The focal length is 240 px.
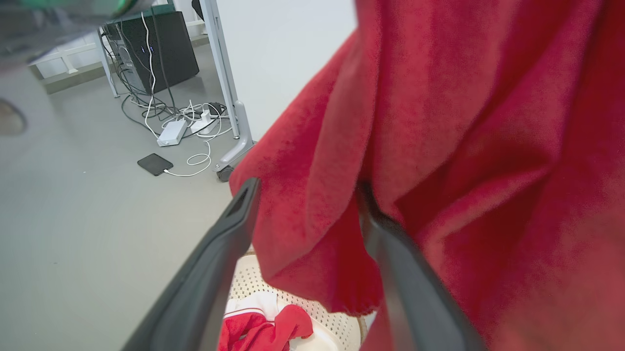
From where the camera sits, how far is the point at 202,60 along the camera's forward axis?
2.39 m

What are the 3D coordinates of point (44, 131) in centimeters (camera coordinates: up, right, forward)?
(25.2, -158.8, 134.7)

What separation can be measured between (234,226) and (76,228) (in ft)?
3.35

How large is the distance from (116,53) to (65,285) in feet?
4.84

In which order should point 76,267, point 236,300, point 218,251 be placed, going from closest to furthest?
point 218,251, point 236,300, point 76,267

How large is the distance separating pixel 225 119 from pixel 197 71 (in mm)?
1112

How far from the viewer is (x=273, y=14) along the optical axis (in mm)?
625

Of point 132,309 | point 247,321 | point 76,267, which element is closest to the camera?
point 247,321

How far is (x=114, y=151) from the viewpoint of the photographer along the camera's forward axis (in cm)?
112.0

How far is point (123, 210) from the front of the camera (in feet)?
2.66

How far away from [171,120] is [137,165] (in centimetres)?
41.1

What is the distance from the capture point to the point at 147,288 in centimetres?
58.9

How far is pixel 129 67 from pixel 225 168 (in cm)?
123.9

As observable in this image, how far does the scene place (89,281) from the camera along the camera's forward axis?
2.000 feet

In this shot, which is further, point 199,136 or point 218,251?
point 199,136

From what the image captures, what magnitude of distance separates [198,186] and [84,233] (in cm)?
37.3

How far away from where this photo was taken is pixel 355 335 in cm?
37.3

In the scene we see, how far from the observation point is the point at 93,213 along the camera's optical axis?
804mm

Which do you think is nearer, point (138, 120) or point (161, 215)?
point (161, 215)

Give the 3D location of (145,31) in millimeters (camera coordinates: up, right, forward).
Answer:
(883, -1020, 1437)

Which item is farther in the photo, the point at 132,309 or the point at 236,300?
the point at 132,309

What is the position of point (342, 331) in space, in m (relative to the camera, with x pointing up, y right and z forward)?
(-0.295, 0.060, 0.439)

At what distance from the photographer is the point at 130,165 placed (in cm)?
102.1
